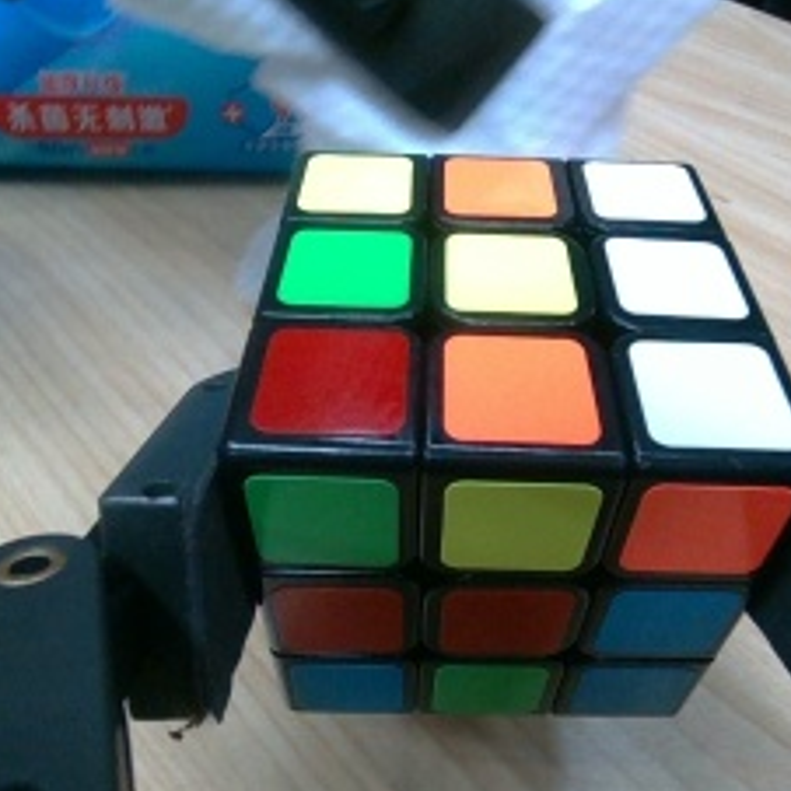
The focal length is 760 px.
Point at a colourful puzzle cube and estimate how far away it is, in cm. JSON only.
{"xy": [526, 463], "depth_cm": 7.0}
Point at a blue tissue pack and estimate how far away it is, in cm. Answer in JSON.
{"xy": [78, 92], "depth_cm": 22.4}
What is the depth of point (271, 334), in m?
0.077
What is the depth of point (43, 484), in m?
0.167
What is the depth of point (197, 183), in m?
0.255
